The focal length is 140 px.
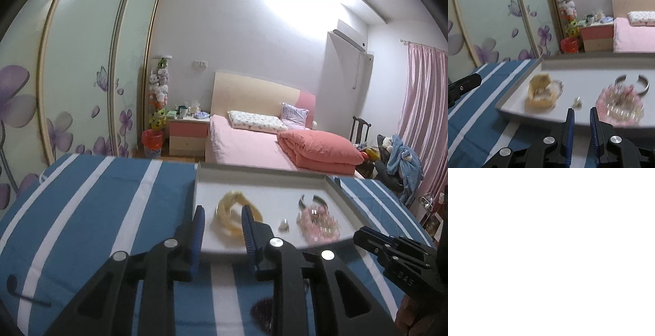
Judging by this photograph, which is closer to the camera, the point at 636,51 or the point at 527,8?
the point at 636,51

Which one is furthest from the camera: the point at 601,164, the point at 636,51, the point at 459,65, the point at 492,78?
the point at 636,51

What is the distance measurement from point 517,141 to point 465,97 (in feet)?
1.009

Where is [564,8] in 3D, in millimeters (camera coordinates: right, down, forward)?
(151, -1085, 1867)

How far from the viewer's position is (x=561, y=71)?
0.365 m

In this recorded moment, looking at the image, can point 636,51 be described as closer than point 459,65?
No

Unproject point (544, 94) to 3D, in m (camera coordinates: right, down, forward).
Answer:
(-0.015, 0.021, 0.301)

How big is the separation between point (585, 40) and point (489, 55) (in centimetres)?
132.4

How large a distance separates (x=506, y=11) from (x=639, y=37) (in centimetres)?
131.1

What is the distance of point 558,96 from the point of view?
0.288 metres

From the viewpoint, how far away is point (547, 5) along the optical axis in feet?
6.145

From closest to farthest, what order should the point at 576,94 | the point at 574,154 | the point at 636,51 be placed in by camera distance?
the point at 574,154
the point at 576,94
the point at 636,51

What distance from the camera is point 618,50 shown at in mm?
1023

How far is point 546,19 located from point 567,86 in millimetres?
1806

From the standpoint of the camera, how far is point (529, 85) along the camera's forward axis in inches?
11.76

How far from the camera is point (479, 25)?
3.257 ft

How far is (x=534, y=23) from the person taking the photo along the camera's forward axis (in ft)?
5.331

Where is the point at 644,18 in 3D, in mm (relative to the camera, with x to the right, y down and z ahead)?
(1041, -759, 1274)

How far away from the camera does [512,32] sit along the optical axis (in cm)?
136.0

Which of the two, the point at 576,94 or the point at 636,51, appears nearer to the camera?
the point at 576,94

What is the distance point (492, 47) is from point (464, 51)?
31.5 centimetres

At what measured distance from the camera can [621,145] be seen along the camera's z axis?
2.48 inches

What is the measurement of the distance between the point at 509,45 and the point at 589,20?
3.804ft
